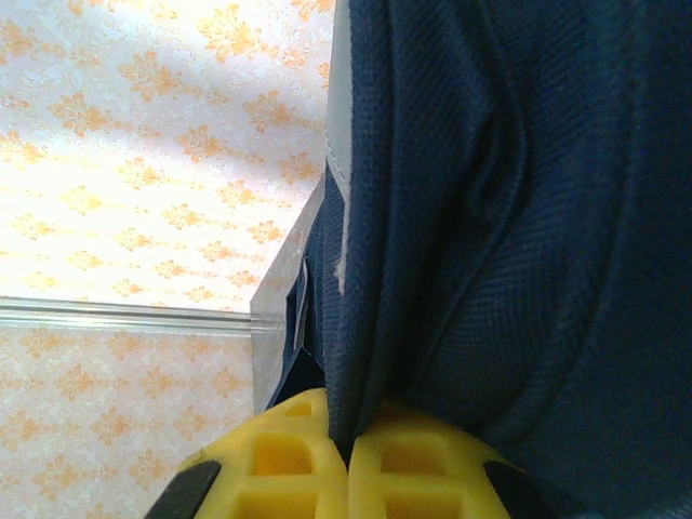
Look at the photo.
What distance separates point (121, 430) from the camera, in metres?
0.688 metres.
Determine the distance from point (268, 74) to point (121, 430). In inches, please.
24.1 inches.
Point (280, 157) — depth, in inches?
21.2 inches.
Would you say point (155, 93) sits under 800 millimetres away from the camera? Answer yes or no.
Yes.
